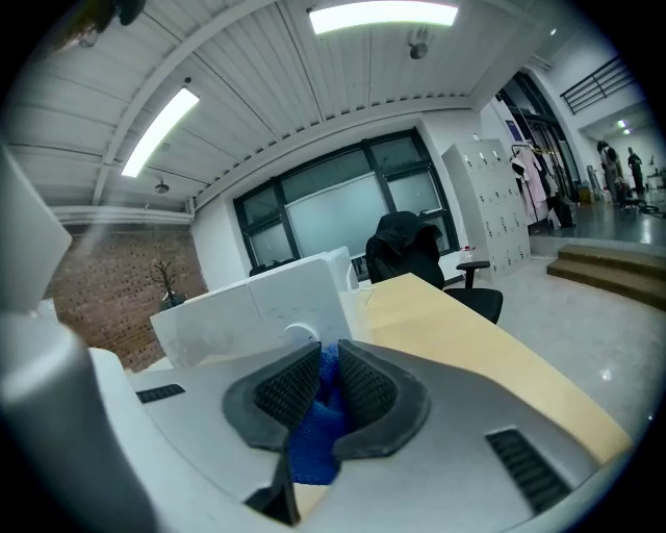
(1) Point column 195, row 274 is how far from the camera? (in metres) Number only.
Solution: 2.65
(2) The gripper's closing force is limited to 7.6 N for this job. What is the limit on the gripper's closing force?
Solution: 7.6 N
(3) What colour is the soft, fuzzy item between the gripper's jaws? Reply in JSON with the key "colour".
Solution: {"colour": "blue"}
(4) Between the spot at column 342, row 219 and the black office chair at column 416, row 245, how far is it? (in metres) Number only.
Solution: 1.70
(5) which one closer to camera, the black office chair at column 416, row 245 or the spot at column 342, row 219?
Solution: black office chair
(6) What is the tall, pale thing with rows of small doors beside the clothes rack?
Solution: A set of lockers
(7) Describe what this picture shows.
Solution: A wide-angle view from a gripper shows a bright indoor space with a desk, an office chair, lockers, a rack of clothes, large windows and a brick wall.
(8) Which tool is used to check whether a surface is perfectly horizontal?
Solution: A spirit level
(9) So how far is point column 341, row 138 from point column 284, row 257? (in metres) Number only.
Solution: 2.25
